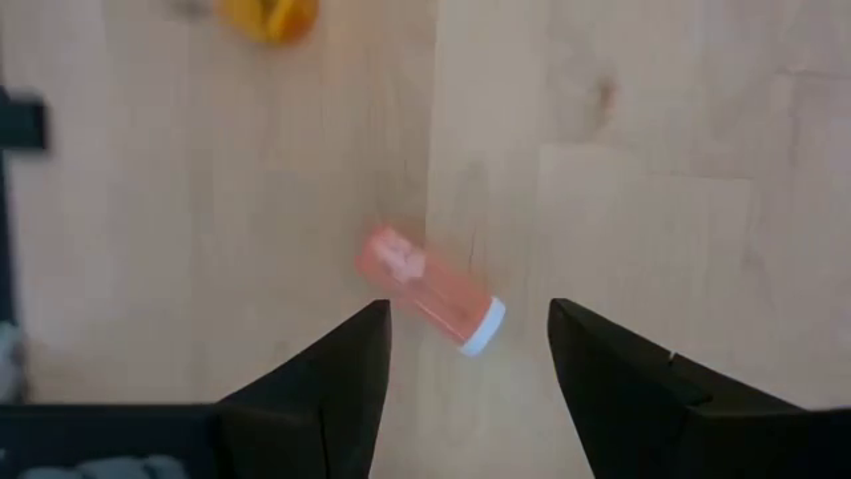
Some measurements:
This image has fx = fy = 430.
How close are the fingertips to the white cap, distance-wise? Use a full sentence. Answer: The gap between the jaw tips and the white cap is about 2.7 inches.
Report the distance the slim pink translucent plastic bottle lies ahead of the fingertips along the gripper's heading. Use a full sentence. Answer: The approach depth from the fingertips to the slim pink translucent plastic bottle is about 2.9 inches.
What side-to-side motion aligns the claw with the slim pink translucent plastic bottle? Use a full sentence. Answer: Relative to the jaws, the side-to-side position of the slim pink translucent plastic bottle is 0.7 inches left.
